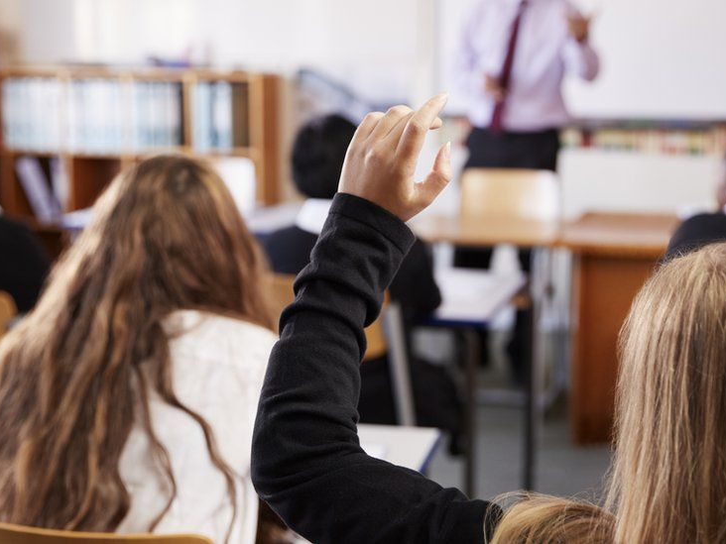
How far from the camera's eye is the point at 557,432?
12.9ft

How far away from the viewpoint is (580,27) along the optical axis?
458 centimetres

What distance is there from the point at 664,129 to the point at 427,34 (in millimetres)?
1345

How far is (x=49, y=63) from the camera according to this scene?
6053 millimetres

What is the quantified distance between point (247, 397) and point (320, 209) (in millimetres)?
1201

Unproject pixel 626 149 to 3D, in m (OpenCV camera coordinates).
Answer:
(1.37, -0.64, 5.41)

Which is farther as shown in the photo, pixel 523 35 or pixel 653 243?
pixel 523 35

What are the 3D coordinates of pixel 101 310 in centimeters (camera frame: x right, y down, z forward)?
(-38, 6, 152)

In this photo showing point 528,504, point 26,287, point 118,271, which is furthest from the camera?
point 26,287

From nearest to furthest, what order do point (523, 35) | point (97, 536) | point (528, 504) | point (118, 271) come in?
point (528, 504), point (97, 536), point (118, 271), point (523, 35)

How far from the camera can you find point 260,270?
174 cm

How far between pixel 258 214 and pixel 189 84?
4.16 feet

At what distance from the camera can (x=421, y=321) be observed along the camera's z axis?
2.96 meters

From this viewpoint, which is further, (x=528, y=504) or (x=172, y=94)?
(x=172, y=94)

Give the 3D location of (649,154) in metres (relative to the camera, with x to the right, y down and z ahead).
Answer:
(1.48, -0.61, 5.36)

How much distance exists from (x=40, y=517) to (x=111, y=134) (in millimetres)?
4312

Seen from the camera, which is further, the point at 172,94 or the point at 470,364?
the point at 172,94

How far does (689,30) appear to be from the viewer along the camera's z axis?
205 inches

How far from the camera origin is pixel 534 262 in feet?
15.0

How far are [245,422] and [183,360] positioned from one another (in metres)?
0.13

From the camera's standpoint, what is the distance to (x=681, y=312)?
2.19ft

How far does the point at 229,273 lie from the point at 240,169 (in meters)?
2.75

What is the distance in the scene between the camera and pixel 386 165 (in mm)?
761
